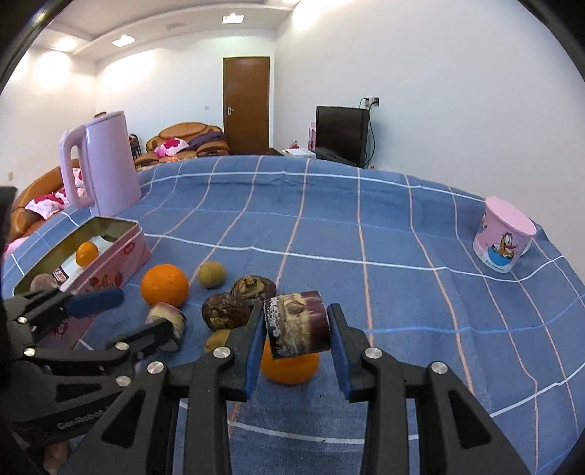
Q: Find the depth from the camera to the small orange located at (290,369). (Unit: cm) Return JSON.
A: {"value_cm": 12.4}
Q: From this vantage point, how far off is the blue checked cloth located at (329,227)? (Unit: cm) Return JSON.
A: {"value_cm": 30.9}
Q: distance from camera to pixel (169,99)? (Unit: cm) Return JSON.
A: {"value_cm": 285.6}
